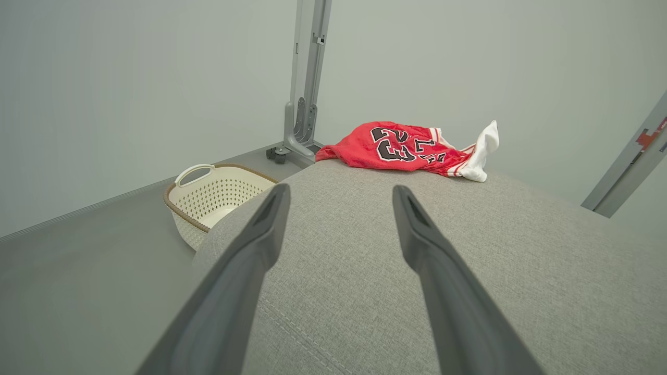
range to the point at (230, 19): 70 cm.
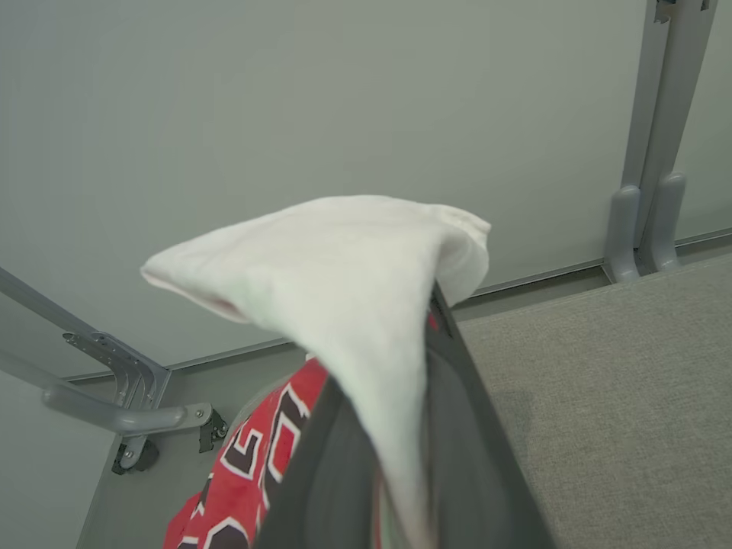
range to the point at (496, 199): 51 cm.
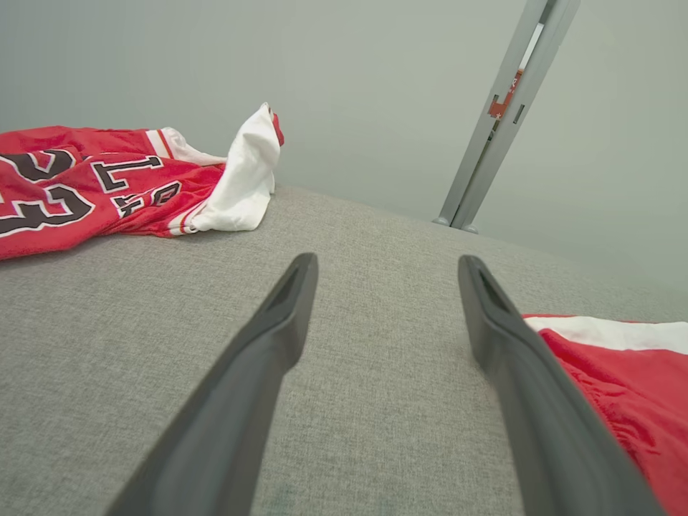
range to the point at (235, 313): 24 cm.
